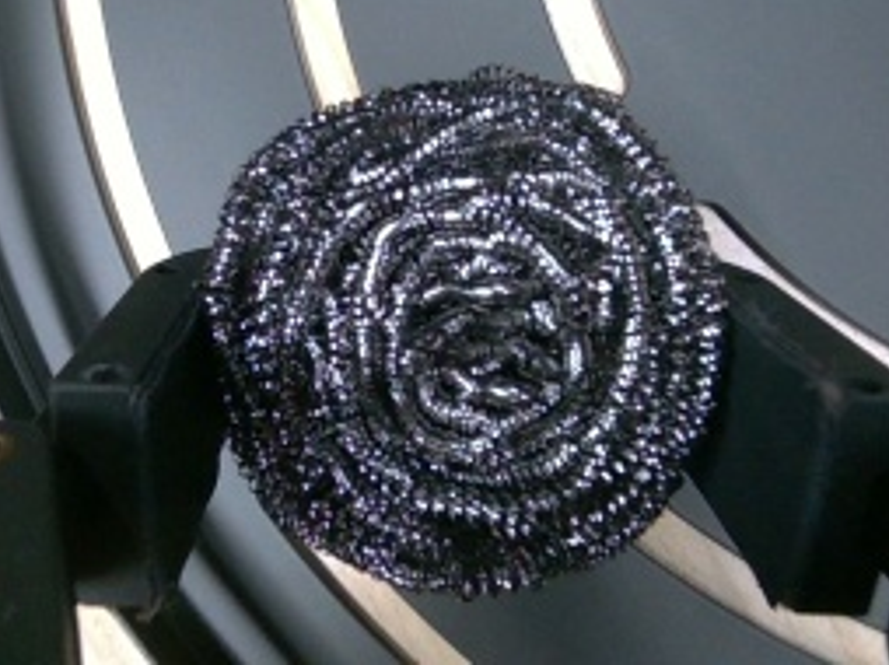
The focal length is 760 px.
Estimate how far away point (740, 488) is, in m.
0.077
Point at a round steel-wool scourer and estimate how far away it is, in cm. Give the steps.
Pixel: (460, 288)
Edge pixels: (420, 84), (521, 585)
Apparent size = √((521 − 420)² + (585 − 84)²) = 511 px
Actual size ≈ 4.8 cm
Distance = focal length × actual size / apparent size = 760 × 4.8 / 511 = 7.1 cm
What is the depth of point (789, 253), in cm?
11.9
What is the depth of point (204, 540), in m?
0.132
